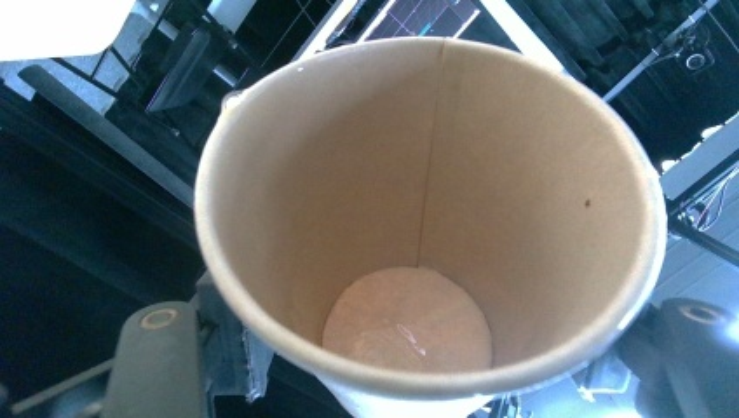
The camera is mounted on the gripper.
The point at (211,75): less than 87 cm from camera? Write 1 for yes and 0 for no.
0
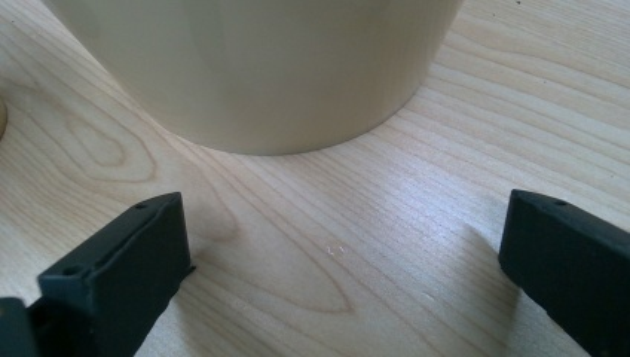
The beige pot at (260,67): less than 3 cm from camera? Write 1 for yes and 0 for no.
0
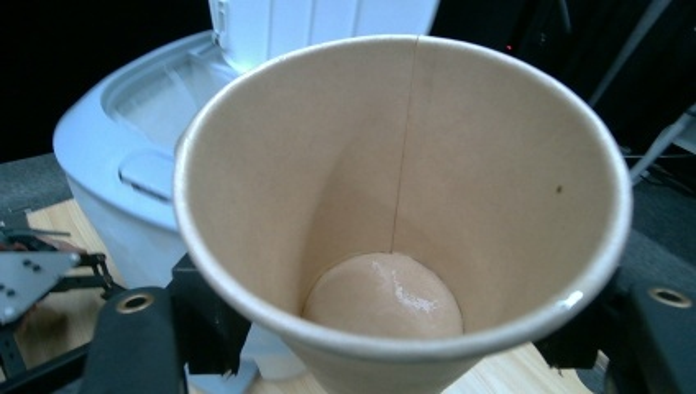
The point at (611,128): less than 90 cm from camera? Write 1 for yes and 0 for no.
0
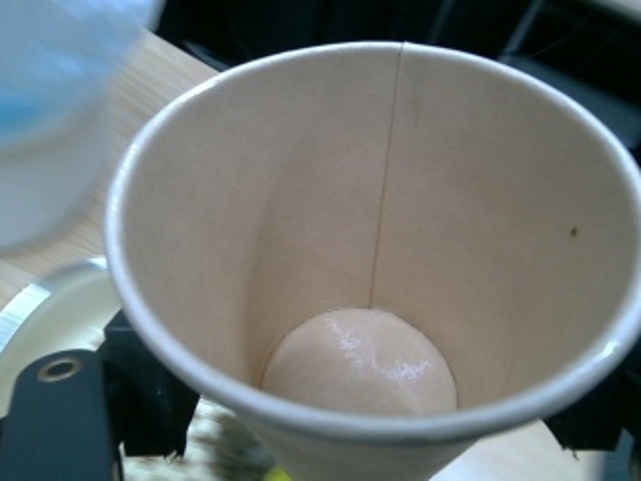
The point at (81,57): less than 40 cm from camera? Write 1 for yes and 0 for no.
1
